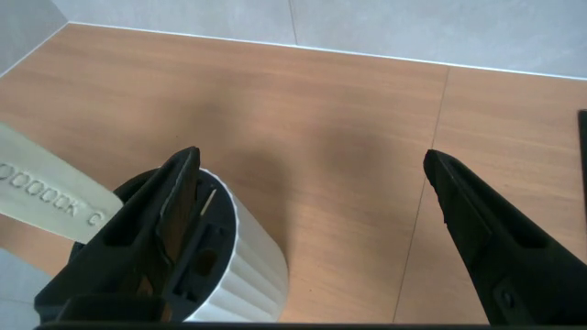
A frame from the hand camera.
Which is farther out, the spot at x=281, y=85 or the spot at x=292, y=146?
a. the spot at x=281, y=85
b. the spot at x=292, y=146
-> a. the spot at x=281, y=85
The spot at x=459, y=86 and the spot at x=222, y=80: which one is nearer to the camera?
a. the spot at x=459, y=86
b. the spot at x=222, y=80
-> a. the spot at x=459, y=86
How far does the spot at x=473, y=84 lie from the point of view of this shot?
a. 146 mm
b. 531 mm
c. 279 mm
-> b. 531 mm
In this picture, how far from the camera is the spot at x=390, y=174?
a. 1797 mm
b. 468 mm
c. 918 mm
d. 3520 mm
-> b. 468 mm
